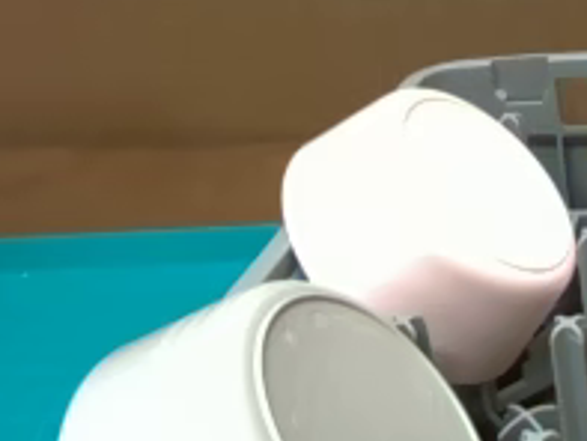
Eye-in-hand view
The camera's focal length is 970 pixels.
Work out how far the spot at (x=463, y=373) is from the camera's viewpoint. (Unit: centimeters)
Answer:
Close to 34.7 centimetres.
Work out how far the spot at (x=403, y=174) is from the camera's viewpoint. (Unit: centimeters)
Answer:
Close to 34.8 centimetres.
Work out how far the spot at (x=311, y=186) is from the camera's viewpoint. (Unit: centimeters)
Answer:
Close to 35.8 centimetres.
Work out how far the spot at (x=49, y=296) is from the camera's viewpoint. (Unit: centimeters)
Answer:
Close to 59.0 centimetres.
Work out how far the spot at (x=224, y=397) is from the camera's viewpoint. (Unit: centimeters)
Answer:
Close to 22.7 centimetres.
